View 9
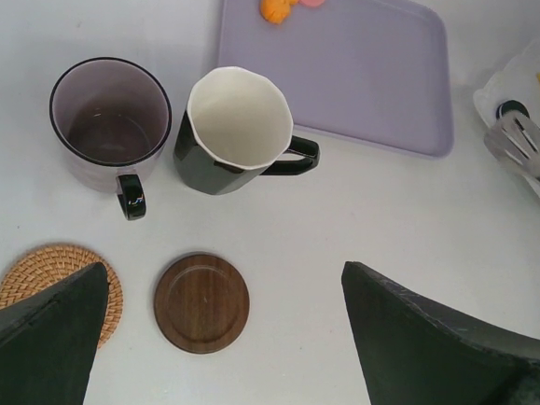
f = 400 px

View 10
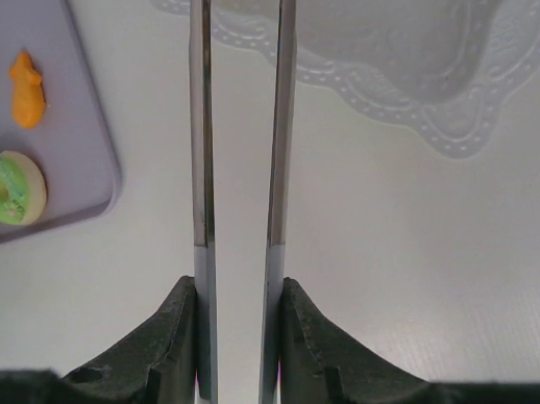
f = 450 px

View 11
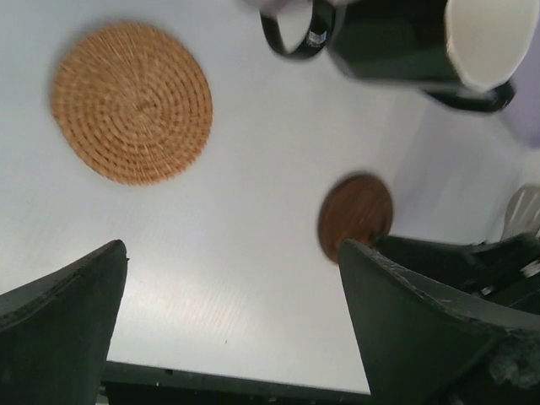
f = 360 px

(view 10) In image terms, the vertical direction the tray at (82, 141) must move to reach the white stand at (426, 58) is up.
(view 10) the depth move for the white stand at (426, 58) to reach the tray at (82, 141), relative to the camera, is farther
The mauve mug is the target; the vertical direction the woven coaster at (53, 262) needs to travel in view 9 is up.
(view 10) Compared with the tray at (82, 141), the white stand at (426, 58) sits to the right in the photo.
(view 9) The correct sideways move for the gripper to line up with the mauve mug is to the left.
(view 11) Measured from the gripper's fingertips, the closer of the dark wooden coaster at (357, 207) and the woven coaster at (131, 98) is the woven coaster.
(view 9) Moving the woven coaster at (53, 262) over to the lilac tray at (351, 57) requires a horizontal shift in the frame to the right.
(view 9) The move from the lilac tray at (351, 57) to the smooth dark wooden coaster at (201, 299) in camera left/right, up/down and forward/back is 17.5 centimeters left, 27.3 centimeters down and 11.8 centimeters back.
